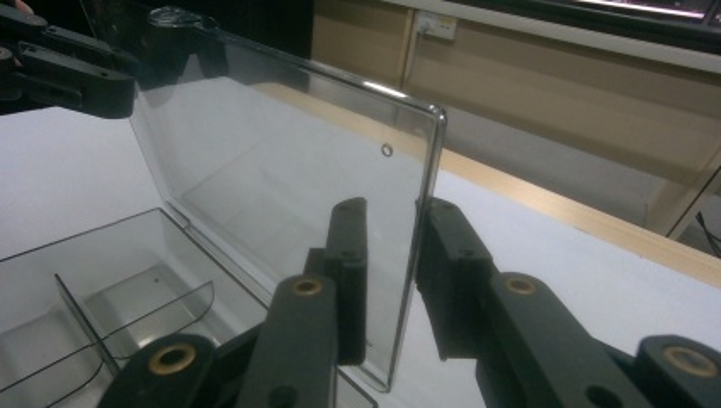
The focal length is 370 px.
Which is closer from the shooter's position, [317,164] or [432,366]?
[317,164]

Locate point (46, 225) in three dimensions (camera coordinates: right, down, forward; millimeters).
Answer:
(-233, 16, 273)

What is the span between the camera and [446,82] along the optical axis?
162.8 centimetres

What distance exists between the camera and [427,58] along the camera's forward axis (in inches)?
63.32

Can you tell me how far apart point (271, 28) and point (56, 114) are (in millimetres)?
923

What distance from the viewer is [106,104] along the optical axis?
0.180 metres

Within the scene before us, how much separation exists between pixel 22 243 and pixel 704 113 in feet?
5.576

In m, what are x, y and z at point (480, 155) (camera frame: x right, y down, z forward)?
(0.727, -0.291, 2.229)

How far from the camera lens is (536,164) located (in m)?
2.216

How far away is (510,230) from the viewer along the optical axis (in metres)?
0.339

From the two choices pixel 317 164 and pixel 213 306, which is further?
pixel 213 306

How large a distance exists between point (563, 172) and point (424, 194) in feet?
7.947

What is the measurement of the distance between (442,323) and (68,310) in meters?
0.235

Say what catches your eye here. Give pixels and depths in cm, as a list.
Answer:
- lid (281,170): 13.6 cm

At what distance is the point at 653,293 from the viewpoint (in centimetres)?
29.2

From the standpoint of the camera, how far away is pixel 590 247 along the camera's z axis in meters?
0.333

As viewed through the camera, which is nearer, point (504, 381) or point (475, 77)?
point (504, 381)

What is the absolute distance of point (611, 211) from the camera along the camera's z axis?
1.866 metres
